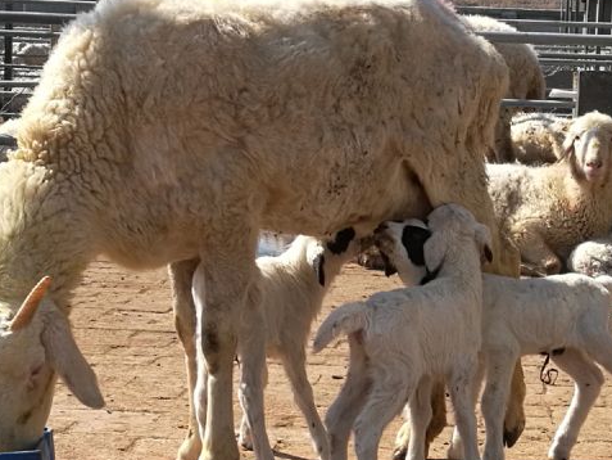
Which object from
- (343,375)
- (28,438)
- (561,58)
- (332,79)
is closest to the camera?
(28,438)

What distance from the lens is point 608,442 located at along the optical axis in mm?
5925

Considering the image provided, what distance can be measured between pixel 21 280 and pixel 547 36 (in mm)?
5610

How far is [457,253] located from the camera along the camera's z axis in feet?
17.2

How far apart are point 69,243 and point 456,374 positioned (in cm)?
148

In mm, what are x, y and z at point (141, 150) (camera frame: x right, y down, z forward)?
(-606, -292, 5067)

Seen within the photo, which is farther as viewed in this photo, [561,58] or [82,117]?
[561,58]

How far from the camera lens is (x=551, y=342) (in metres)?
5.39

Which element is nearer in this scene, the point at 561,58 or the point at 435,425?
the point at 435,425

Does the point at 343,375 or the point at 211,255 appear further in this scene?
the point at 343,375

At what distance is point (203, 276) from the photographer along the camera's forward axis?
17.0 ft

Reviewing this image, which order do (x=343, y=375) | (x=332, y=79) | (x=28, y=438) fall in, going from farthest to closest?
1. (x=343, y=375)
2. (x=332, y=79)
3. (x=28, y=438)

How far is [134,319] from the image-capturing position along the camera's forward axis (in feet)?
27.9

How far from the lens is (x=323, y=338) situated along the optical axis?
179 inches

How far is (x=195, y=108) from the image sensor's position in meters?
5.13

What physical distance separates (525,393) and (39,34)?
8534 mm

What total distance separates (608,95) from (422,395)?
662 cm

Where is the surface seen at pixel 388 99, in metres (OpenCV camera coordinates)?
(0.34, -0.54, 5.61)

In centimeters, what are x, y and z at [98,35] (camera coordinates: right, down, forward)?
(-78, -73, 518)

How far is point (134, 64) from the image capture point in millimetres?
5107

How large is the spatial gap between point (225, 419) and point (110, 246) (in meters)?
0.78

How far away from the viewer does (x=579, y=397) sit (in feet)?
18.5

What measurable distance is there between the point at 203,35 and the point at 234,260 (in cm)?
87
